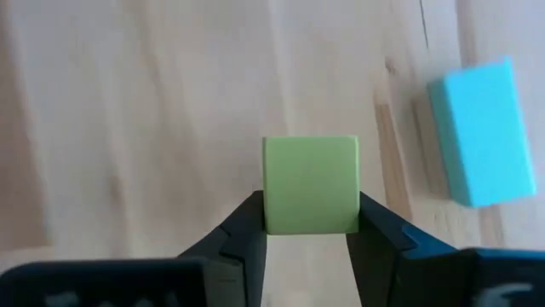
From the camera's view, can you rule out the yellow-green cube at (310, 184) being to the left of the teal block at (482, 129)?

no

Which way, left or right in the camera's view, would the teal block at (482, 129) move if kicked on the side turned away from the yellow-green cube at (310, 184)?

left

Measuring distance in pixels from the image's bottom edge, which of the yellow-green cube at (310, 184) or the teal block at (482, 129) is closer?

the yellow-green cube

